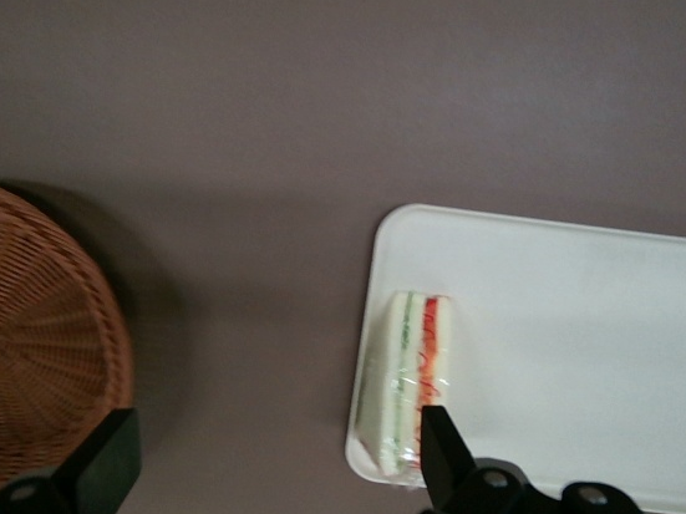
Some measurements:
Say the depth of the basket at (15, 346). Report lengths in cm. A rough figure will do.
43 cm.
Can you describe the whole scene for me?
A plain grey-brown surface has a round brown wicker basket at the left and a white tray with rounded corners at the right. On the tray is what looks like a sandwich in clear wrap, with green and red layers showing. Two dark gripper fingers reach in from the bottom edge.
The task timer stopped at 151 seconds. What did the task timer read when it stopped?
151 seconds
does the sandwich at (411, 377) sit further than 50 cm away from the lens
(yes/no)
No.
Pixel (361, 319) is how far from the camera (cm)? A rough figure will do.
43 cm.
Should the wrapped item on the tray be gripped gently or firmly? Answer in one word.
Gently
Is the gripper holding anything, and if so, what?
The gripper's jaws are wide open and don't appear to be holding anything.
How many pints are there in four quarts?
Eight pints
From the camera, how far is the tray at (588, 346) (cm)? A rough figure will do.
43 cm.
